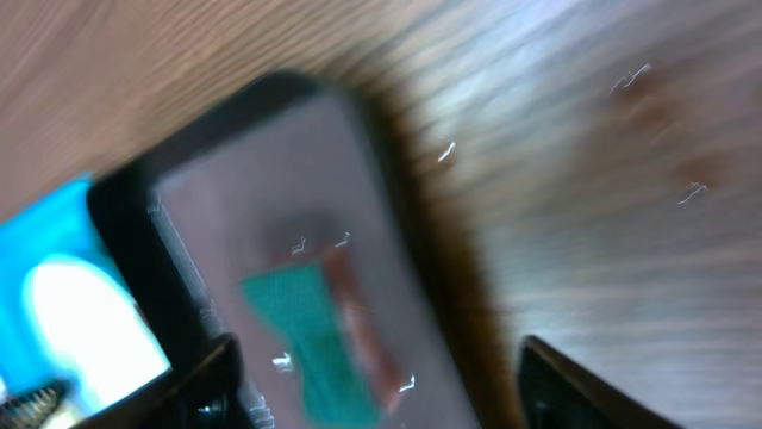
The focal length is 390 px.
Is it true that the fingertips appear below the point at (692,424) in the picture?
no

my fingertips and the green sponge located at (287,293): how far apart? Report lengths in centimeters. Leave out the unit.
12.0

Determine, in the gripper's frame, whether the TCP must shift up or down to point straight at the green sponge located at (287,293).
down

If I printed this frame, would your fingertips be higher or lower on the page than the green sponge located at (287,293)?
lower

